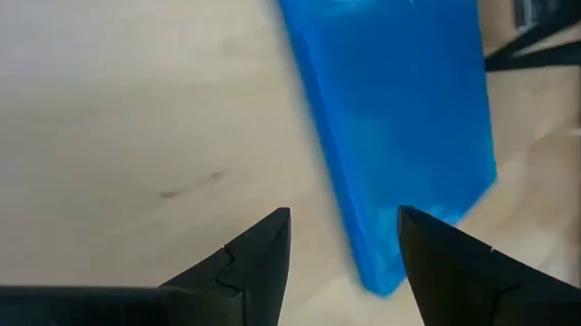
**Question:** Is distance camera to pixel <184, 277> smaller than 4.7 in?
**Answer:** yes

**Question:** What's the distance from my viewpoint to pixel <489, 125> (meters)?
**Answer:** 0.247 m from the camera.

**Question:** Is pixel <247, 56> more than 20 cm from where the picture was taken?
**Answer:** no

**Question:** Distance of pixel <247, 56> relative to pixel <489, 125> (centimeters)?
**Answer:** Somewhere around 21.0 cm.

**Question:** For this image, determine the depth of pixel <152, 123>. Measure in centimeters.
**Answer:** Somewhere near 10.7 cm.

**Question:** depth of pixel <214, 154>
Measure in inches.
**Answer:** Looks like 4.7 in.

